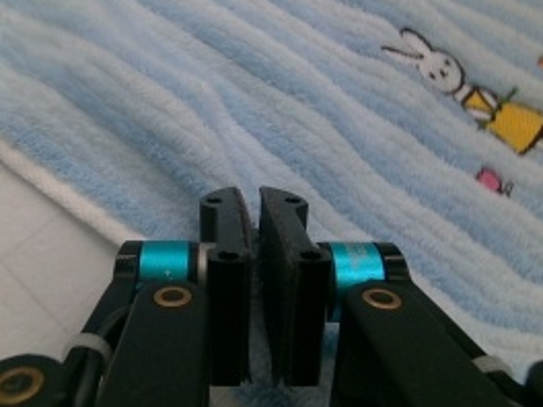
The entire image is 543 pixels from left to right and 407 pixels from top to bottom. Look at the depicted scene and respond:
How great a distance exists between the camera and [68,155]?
125 mm

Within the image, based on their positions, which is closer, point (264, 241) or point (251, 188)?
point (264, 241)

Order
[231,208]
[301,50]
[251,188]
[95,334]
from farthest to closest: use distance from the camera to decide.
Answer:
[301,50], [251,188], [231,208], [95,334]

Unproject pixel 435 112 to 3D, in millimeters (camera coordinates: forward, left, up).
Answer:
(156, -53, 30)

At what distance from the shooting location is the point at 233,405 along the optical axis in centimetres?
8.3

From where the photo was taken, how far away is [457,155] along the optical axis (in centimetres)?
14.7

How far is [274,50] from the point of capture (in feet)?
0.530

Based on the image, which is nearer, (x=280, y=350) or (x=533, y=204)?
(x=280, y=350)

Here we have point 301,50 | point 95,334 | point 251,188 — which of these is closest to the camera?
point 95,334

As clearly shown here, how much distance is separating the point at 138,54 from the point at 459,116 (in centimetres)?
11.0

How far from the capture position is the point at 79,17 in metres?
0.158

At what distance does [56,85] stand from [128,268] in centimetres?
9.1

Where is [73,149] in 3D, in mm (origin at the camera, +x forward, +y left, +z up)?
(126, 59, 16)

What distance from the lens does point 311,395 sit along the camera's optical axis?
86 millimetres

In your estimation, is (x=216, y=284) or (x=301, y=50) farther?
(x=301, y=50)

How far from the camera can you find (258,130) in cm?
14.1

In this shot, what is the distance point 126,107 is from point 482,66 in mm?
126

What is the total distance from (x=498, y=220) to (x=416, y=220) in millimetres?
24

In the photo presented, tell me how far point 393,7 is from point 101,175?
133 millimetres

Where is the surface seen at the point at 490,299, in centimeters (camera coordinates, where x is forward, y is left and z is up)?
(12.1, -5.5, -2.4)

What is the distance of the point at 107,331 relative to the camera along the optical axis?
67 millimetres

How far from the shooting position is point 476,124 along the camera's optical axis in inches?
6.11

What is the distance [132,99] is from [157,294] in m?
0.090
